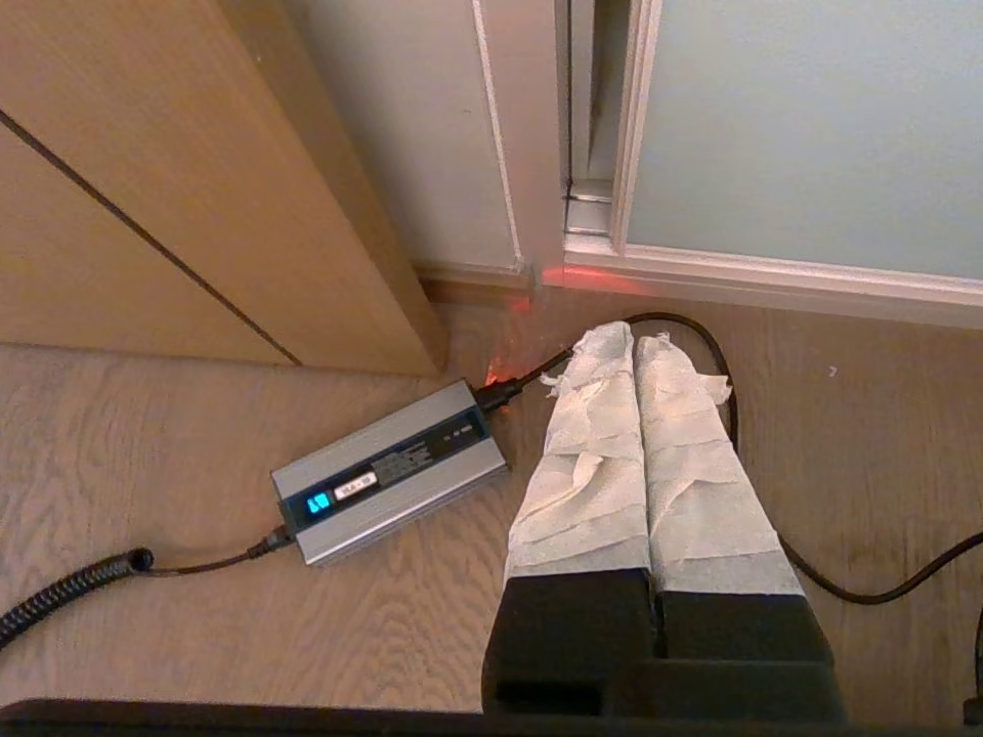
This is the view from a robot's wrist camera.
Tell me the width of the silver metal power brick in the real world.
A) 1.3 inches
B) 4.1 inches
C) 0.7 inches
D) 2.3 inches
B) 4.1 inches
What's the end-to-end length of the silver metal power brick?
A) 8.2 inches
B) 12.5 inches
A) 8.2 inches
